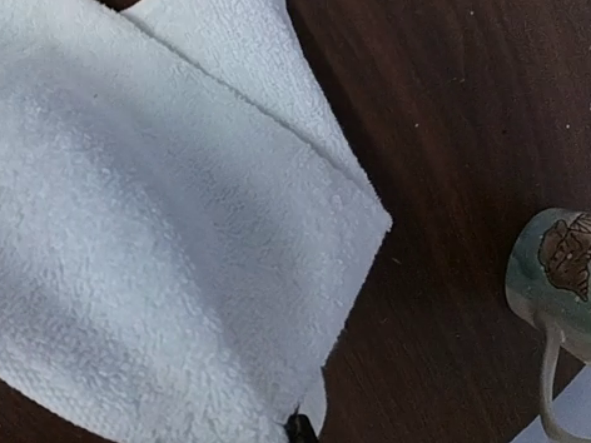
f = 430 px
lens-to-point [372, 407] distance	22.4 cm
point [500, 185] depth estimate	21.8 cm
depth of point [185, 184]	14.5 cm
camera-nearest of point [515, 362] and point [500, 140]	Point [500, 140]
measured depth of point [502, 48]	20.0 cm
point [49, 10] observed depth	12.6 cm
